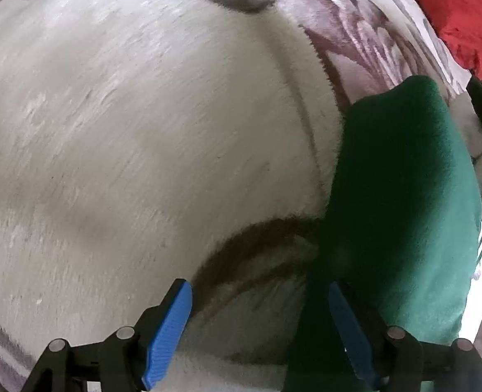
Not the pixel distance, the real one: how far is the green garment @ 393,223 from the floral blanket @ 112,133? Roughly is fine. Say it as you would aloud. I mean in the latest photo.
eighteen centimetres
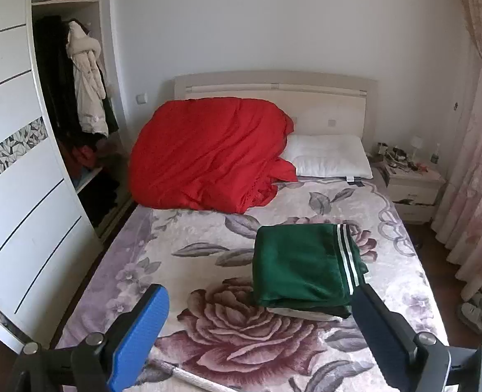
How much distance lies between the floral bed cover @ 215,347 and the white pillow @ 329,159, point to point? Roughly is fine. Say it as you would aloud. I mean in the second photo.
one hundred fifteen centimetres
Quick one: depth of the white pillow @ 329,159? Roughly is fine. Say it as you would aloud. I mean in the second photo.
one hundred thirty-eight centimetres
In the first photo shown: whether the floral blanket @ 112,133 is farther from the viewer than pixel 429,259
yes
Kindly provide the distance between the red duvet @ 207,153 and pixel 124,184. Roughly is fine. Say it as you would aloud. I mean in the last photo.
one hundred sixty-one centimetres
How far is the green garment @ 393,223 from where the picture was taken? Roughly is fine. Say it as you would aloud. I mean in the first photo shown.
twelve centimetres
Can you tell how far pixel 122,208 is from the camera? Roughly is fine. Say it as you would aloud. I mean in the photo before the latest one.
fourteen centimetres
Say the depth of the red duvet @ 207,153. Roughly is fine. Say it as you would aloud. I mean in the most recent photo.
one hundred twenty-three centimetres
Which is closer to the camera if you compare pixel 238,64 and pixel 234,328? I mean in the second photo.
pixel 234,328
